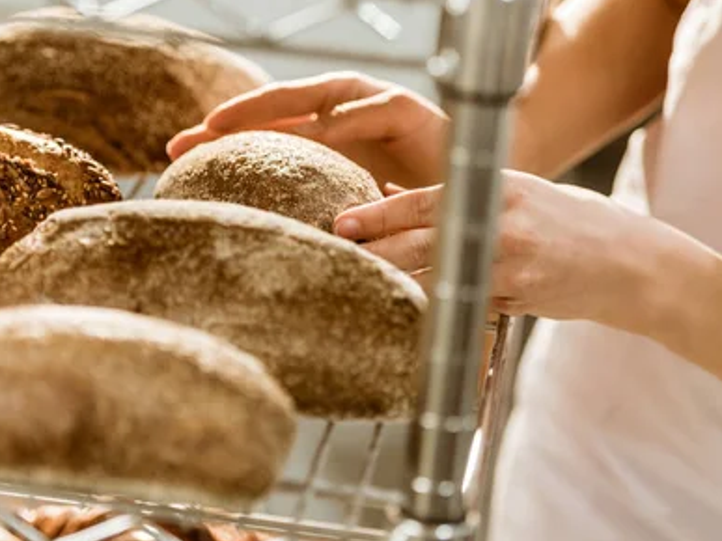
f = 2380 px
1. Give me the range from the camera to the flour-dusted bread loaf near (234,293). Give it in cm. Number only.
113.3
